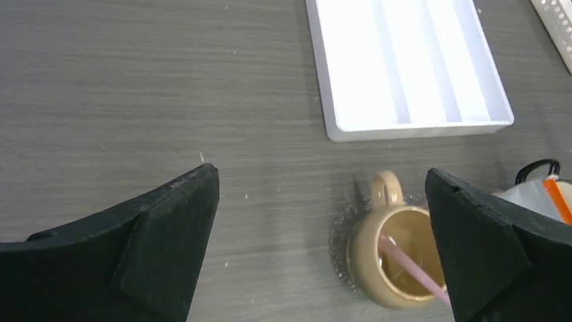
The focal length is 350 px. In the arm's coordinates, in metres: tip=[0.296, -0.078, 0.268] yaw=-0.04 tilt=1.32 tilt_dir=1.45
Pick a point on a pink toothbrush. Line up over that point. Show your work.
Pink toothbrush: at (404, 257)
Spot straight below the gripper: (256, 244)
Offset right in the image ≈ 0.144 m
Offset up in the image ≈ -0.016 m
Image right, in the arm's axes = (cos(yaw), sin(yaw)) = (cos(-0.04), sin(-0.04)) = (0.999, -0.040)
Image up, in the arm's axes = (-sin(yaw), cos(yaw)) = (0.040, 0.999)
Move = offset right × image right + offset up × image up = 0.144 × (0.999, -0.040) + (-0.016) × (0.040, 0.999) = (0.143, -0.022) m
Goal = tip + move = (0.296, -0.078) + (0.143, -0.022) = (0.439, -0.100) m
Distance to move = √(0.143² + (-0.022)²) = 0.145 m
Lined up to begin with (within 0.02 m)? 0.145 ≥ 0.02, so no
